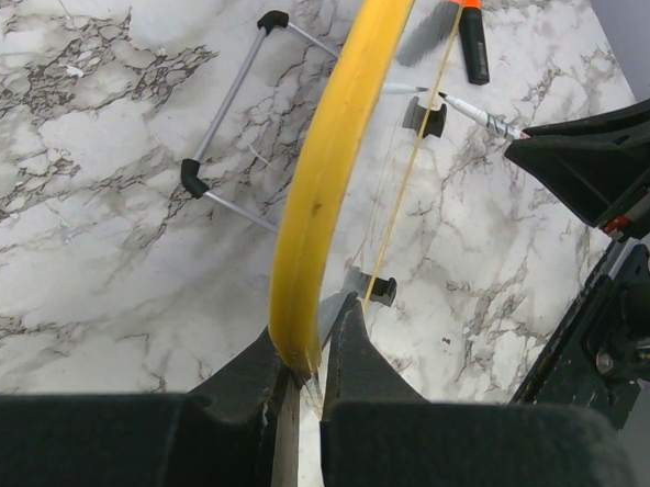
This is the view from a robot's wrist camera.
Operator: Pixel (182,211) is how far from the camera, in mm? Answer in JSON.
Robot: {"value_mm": 299}
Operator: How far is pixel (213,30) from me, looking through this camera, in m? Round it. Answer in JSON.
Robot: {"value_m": 0.33}
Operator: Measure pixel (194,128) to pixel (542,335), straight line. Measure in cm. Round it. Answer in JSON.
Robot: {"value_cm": 38}
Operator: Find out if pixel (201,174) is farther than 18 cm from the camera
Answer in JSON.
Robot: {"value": true}
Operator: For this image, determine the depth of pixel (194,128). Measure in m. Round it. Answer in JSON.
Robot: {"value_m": 0.31}
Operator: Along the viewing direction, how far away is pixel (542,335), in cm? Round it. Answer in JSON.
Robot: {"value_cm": 47}
